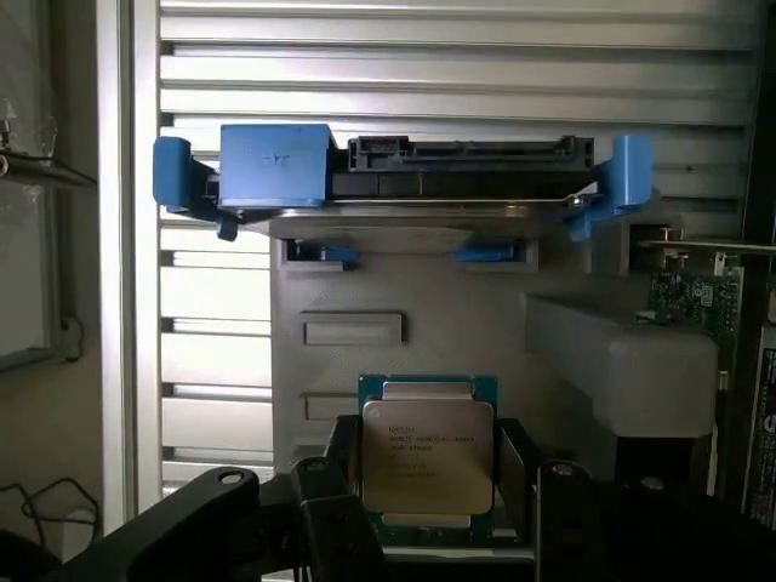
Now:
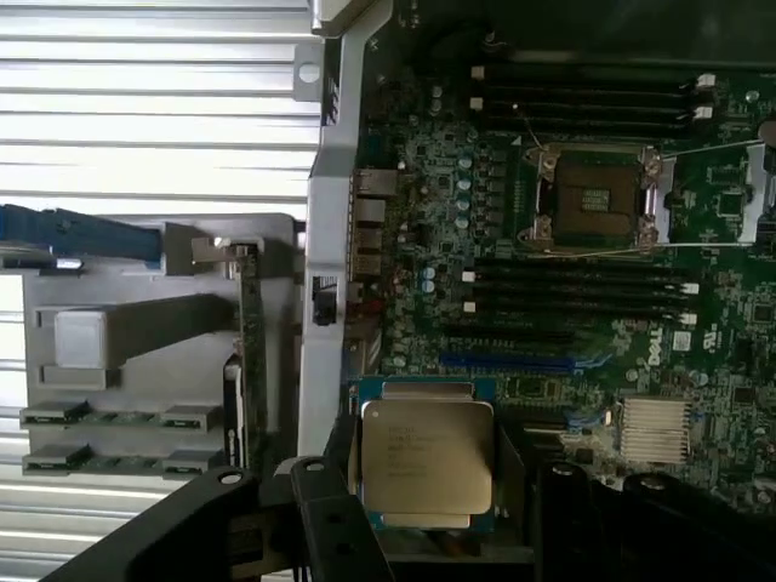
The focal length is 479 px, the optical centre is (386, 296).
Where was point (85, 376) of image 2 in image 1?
hidden
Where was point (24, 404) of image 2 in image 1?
[263, 447]
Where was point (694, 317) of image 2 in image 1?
out of view
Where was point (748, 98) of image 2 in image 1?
out of view
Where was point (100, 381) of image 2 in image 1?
hidden
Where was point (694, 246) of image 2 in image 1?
out of view
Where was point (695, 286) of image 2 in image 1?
out of view
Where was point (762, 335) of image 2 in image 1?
out of view
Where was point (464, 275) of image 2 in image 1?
out of view
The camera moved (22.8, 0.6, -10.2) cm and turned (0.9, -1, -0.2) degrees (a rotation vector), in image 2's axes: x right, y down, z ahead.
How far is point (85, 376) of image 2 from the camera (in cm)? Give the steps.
In image 1: hidden, so can't triangulate
Estimated depth: about 36.3 cm
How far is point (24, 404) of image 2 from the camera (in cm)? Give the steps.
In image 1: (263, 447)
Lens distortion: small
Without the rotation = (263, 447) rotated by (-0.9, 1, 0.2) degrees = (271, 454)
Parallax in x = 271 - 24 = 247 px
Pixels from centre = 271 - 386 = -115 px
Depth = (focal length * move right - pixels from centre * move ahead) / parallax = (479 * 22.8 - (-115) * (-10.2)) / 247 = (10921.2 - 1173) / 247 = 9748.2 / 247 = 39.5 cm
